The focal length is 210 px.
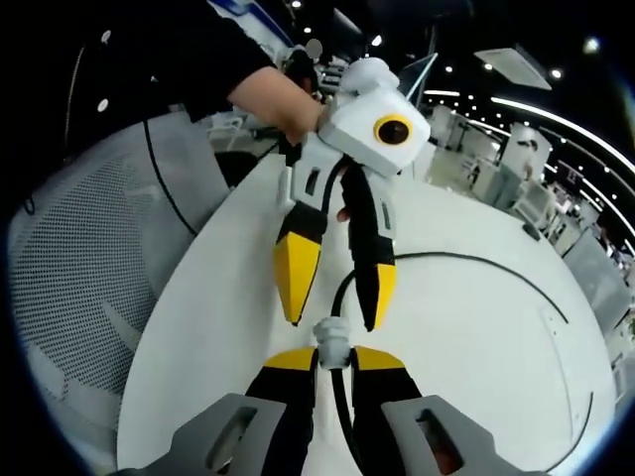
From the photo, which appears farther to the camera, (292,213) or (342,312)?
(342,312)

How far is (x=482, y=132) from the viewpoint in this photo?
12.308ft

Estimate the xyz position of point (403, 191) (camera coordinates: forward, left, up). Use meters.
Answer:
(0.464, -0.185, 0.128)

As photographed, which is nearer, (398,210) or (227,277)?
(227,277)

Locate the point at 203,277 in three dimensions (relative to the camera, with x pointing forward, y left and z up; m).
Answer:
(0.194, 0.128, -0.033)

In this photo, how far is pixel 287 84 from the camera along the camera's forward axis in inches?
7.74

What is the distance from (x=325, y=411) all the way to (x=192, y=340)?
12.3 cm

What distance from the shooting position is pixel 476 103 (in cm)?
341.0

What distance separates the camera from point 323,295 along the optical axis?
20.7 cm

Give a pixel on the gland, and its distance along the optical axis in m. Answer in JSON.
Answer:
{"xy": [332, 340], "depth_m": 0.110}

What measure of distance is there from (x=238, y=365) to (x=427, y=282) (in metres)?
0.233

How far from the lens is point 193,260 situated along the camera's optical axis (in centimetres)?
20.8

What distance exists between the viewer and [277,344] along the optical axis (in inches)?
6.23

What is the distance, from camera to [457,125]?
411.7 cm

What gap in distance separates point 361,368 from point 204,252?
21.6 cm

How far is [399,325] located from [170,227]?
11.15 inches

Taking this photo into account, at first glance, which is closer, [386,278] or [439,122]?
[386,278]

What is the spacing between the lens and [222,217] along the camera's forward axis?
277 mm
